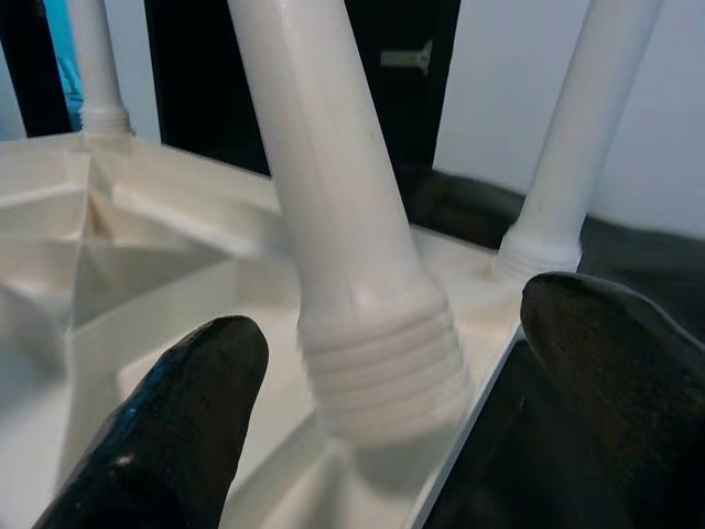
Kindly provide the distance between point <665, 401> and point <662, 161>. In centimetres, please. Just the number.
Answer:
50.1
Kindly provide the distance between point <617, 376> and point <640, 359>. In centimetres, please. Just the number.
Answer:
0.5
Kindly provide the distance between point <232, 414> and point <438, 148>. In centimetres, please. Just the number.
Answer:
59.4
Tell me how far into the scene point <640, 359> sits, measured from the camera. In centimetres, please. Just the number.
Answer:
6.6
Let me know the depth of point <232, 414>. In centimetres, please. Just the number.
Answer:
8.0
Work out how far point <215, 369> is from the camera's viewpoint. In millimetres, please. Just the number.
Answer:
76
